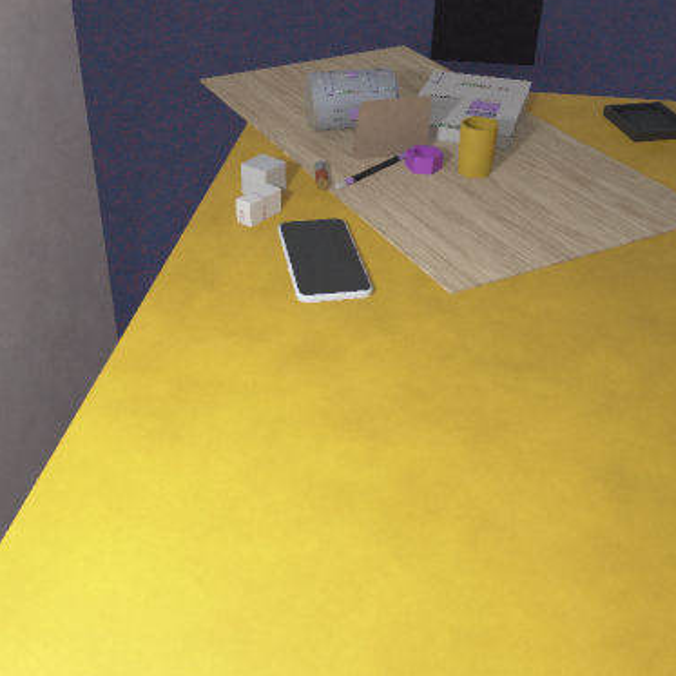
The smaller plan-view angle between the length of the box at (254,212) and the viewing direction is 38 degrees.
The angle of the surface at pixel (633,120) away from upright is 84 degrees.
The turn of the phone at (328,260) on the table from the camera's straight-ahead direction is 12 degrees.
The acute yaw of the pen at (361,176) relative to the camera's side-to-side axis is 48 degrees.
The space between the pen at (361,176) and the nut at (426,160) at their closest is 0.4 in.
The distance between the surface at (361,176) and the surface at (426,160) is 3.2 in.
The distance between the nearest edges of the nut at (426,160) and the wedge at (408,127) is 0.7 in.
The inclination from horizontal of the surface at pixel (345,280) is 0 degrees.
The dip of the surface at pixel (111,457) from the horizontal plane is 0 degrees.
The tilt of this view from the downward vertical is 55 degrees.
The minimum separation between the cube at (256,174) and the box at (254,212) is 0.4 in.
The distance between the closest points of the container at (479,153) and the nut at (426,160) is 0.7 in.
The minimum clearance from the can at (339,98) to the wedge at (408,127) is 1.6 in.
